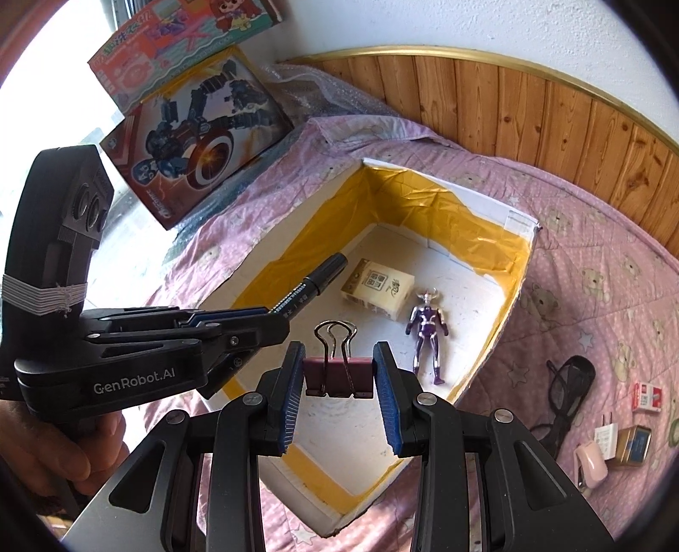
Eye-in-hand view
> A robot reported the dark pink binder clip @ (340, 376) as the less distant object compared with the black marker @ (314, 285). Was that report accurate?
yes
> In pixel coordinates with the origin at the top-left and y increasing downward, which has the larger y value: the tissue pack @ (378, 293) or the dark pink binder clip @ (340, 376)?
the dark pink binder clip
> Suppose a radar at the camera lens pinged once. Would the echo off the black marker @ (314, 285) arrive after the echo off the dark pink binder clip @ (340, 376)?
yes
